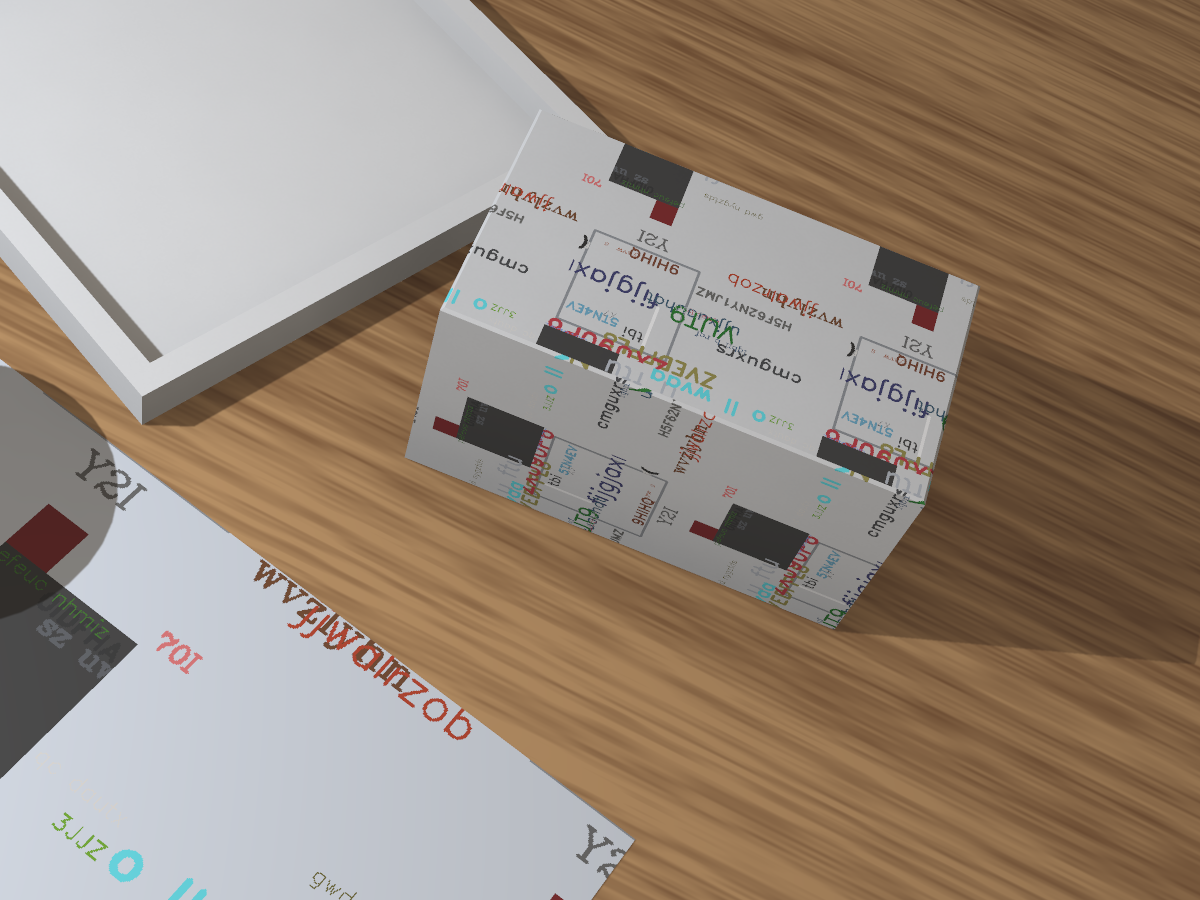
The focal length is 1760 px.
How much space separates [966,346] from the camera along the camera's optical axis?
0.547 m

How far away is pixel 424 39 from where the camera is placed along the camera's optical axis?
563 millimetres

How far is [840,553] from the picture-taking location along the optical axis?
0.452 m

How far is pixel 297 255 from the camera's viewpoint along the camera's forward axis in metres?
0.506

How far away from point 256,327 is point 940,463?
0.202 meters

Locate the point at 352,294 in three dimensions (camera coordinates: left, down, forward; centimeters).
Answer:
(7.0, -4.4, 49.7)

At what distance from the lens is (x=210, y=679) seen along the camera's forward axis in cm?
43.4

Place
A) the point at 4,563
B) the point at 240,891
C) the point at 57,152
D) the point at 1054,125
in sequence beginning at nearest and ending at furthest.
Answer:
the point at 240,891
the point at 4,563
the point at 57,152
the point at 1054,125

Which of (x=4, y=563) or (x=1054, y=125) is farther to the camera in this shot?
(x=1054, y=125)

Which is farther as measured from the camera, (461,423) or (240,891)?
(461,423)

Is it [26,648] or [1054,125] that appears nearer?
[26,648]

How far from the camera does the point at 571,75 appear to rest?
57.3 centimetres

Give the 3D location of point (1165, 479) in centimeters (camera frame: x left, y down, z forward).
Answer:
(-17.2, 0.9, 53.6)

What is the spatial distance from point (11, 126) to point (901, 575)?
28.5 centimetres

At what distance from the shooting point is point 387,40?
0.559 m

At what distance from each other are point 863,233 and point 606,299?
0.155 metres

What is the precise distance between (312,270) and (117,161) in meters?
0.066

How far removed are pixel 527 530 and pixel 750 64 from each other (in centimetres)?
20.4

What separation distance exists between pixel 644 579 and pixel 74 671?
14.9 centimetres

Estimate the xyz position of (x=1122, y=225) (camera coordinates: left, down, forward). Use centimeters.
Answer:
(-17.5, -7.5, 59.2)

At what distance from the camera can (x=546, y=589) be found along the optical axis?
1.537 ft

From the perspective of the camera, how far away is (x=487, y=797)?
43.3 centimetres

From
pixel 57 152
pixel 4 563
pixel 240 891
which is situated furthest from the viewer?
pixel 57 152
